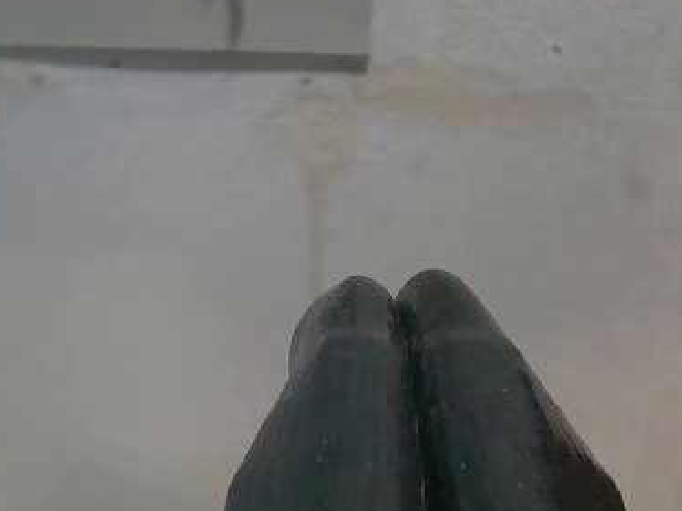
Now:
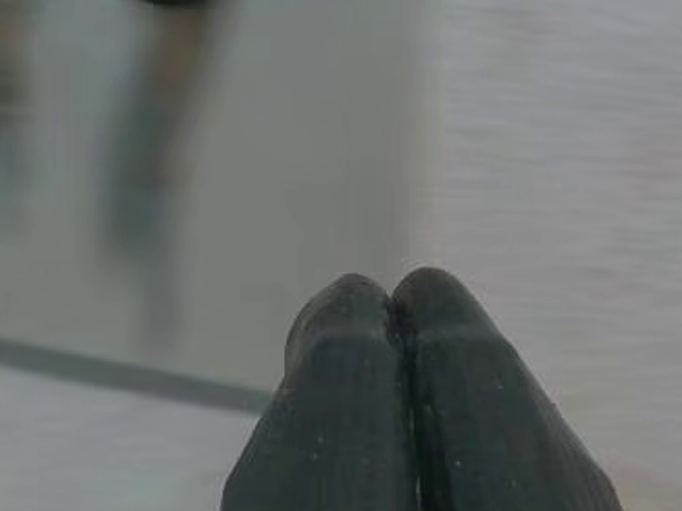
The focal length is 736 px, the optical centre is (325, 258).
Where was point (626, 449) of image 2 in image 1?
[526, 81]
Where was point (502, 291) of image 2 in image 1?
[465, 8]
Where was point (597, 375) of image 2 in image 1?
[511, 44]
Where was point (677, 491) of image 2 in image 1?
[550, 98]
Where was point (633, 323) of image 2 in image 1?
[525, 16]
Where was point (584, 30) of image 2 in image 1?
out of view
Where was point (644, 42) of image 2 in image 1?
out of view
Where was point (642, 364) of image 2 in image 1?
[531, 35]
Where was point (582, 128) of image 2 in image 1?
out of view
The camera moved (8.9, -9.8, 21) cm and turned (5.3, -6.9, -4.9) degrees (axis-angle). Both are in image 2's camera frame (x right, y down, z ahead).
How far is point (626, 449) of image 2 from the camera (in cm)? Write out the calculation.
Same point in image 1: (526, 81)
Lens distortion: small
With the camera's turn undone = (526, 81) rotated by (-5.3, 6.9, 4.9) degrees = (633, 168)
Disparity in y = 168 - 449 = -281 px
Pixels from centre = 168 - 258 = -90 px
Depth = (focal length · move down - pixels from centre · move ahead) / disparity = (736 · (-9.8) - (-90) · 21) / (-281) = (-7212.8 - (-1890)) / (-281) = -5322.8 / (-281) = 18.9 cm
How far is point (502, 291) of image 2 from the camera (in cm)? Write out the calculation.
Same point in image 1: (465, 8)
Lens distortion: small
With the camera's turn undone = (465, 8) rotated by (-5.3, 6.9, 4.9) degrees = (573, 92)
Disparity in y = 92 - 291 = -199 px
Pixels from centre = 92 - 258 = -166 px
Depth = (focal length · move down - pixels from centre · move ahead) / disparity = (736 · (-9.8) - (-166) · 21) / (-199) = (-7212.8 - (-3486)) / (-199) = -3726.8 / (-199) = 18.7 cm
